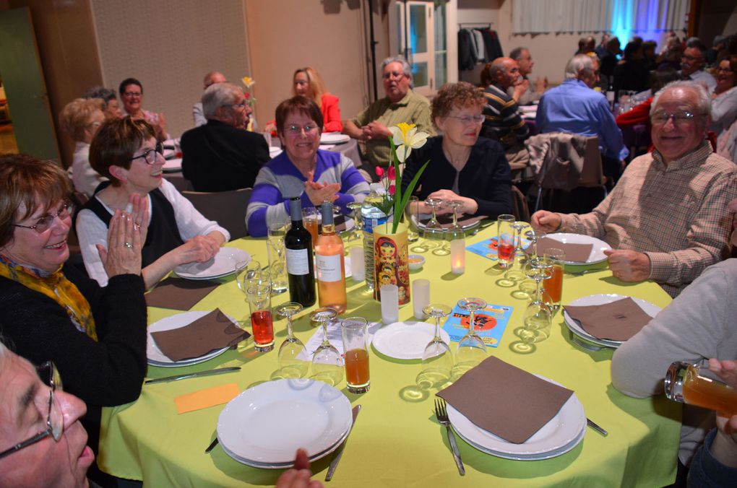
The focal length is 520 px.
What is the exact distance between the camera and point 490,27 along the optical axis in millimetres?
11570

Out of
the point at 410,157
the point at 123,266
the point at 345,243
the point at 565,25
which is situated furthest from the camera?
the point at 565,25

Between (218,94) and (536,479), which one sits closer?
(536,479)

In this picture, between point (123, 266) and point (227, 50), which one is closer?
point (123, 266)

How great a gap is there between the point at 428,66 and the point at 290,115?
283 inches

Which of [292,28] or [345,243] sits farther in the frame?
[292,28]

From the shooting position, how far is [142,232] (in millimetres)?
2020

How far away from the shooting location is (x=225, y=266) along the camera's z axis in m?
2.23

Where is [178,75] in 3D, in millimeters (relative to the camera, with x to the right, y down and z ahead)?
(-2559, -2276, 6984)

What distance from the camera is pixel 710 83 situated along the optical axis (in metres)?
6.82

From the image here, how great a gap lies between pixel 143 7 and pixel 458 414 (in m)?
6.88

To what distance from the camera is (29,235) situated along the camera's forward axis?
5.25ft

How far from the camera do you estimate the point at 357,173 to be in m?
3.10

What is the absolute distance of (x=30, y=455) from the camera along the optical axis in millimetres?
917

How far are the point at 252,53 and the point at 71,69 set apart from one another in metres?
2.41

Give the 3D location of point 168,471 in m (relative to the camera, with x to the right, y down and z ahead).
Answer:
(-0.47, 0.53, 1.21)

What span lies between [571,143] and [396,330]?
11.5 ft

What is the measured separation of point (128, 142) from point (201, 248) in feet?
2.00

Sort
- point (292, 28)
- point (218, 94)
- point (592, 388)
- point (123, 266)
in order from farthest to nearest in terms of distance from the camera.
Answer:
point (292, 28) → point (218, 94) → point (123, 266) → point (592, 388)

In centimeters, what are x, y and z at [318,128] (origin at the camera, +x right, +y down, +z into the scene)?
(-29, -66, 297)

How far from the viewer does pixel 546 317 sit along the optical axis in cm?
165

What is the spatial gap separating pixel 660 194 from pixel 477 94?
1145 millimetres

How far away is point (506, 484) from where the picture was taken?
1071 millimetres
